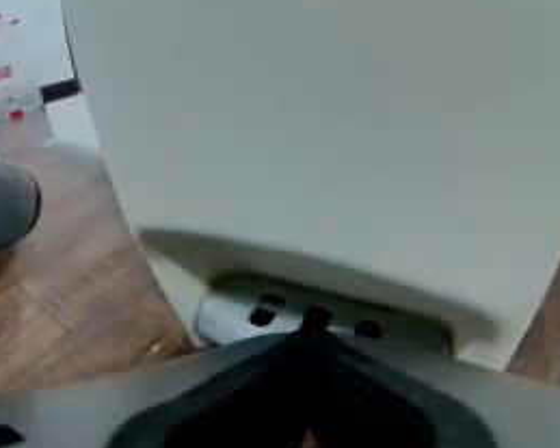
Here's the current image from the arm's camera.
What distance separates point (225, 191) from the camera (m)? Roughly is fine. Reply in plain English.

Roughly 0.09 meters from the viewpoint.

How far does point (543, 241) lie from the point of view of this shot (m)? Roughly is fine. Reply in plain English.

Point (543, 241) sits about 0.07 meters away.

In this picture, how far from the camera is point (344, 349) (m)? Roughly is fine. Reply in plain English.

I'd say 0.09 meters.

I wonder if point (292, 115) is further away from the camera than point (109, 282).

No

Can you tell how far point (50, 217) is from the camera (m)? Roughly is fine. Reply in plain English.

Roughly 0.37 meters from the viewpoint.

What's the length of the vector from point (109, 282) to point (344, 349) (m)? Roughly is fine. Reply in plain English.

Straight line: 0.23 meters.

